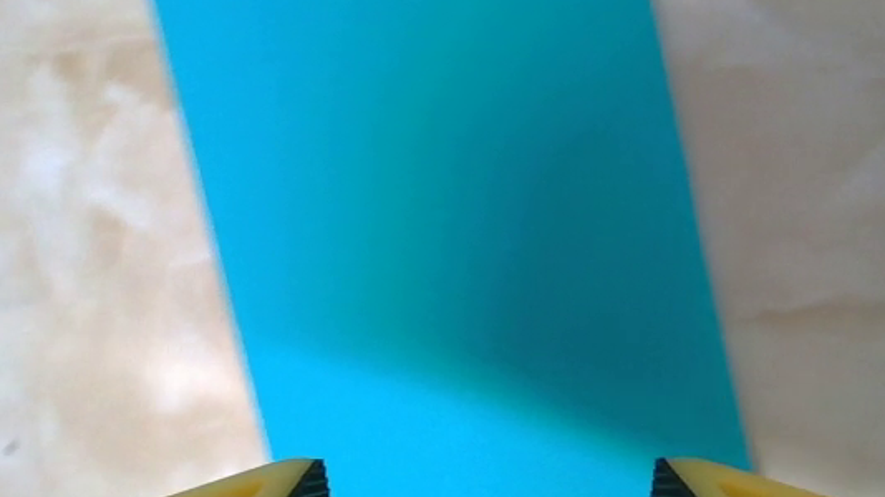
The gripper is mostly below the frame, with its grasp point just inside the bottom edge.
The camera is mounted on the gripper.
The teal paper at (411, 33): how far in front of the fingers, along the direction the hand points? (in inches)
2.1 in ahead.

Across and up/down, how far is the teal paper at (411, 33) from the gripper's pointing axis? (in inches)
Go 0.6 in left and 2.2 in up.

